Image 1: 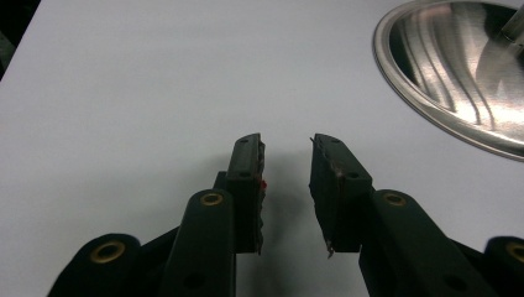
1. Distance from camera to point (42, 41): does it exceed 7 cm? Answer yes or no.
yes
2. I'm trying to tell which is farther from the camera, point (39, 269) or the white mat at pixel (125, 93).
white mat at pixel (125, 93)
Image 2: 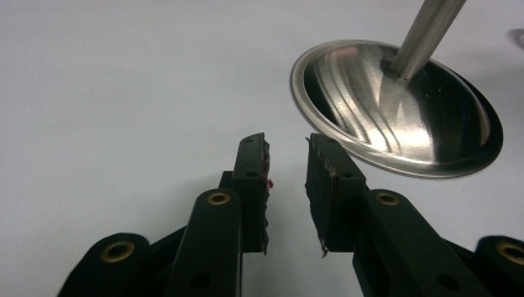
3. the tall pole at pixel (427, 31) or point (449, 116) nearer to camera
tall pole at pixel (427, 31)
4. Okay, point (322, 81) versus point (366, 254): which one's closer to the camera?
point (366, 254)
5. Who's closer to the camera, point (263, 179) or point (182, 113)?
point (263, 179)
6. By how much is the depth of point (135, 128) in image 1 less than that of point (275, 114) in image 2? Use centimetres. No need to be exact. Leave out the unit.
4
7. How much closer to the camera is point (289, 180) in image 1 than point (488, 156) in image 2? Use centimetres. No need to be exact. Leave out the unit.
4
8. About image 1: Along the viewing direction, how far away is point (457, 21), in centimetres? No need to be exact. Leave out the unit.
18
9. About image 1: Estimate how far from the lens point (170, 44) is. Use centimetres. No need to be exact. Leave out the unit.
17
